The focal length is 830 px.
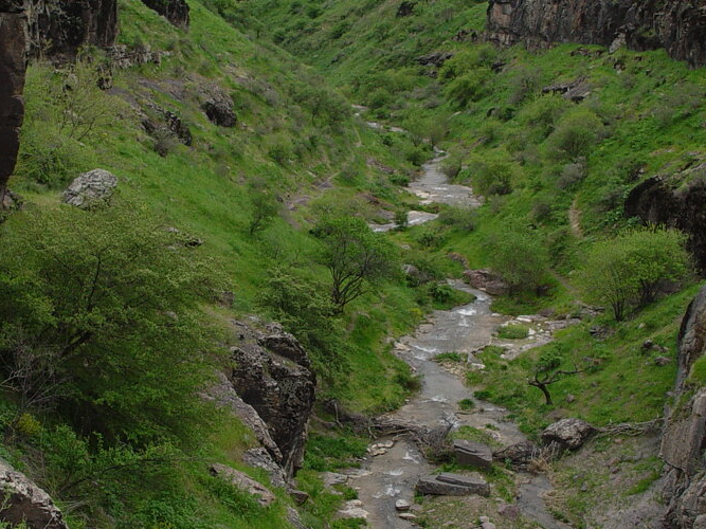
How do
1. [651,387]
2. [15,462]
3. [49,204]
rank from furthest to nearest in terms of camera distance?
[651,387], [49,204], [15,462]

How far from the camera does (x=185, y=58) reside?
63.0 metres

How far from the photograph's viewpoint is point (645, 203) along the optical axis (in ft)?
165

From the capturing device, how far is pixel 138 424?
61.8 ft

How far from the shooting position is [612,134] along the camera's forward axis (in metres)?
63.6

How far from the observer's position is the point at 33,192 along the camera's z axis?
27083mm

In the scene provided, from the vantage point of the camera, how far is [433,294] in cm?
5308

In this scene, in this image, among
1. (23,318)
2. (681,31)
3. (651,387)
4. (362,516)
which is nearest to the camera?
(23,318)

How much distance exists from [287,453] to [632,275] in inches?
822

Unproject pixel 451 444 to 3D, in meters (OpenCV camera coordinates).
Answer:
(4.02, 7.41, 34.17)

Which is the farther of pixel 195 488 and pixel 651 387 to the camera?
pixel 651 387

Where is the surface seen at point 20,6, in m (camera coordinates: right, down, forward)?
(-7.75, -6.00, 19.12)

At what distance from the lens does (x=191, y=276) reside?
1922cm

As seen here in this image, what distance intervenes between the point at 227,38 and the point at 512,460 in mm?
56898

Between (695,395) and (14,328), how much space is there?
21.0 metres

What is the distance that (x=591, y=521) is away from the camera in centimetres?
2956

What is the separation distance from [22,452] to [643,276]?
3178cm

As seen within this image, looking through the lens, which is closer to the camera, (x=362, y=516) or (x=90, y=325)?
(x=90, y=325)

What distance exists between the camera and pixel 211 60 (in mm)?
66275

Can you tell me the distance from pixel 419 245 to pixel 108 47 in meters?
25.7

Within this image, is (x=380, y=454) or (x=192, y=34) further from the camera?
(x=192, y=34)

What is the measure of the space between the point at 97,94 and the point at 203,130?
12.6m

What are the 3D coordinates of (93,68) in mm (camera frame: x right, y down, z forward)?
(-14506, -10964, 45981)
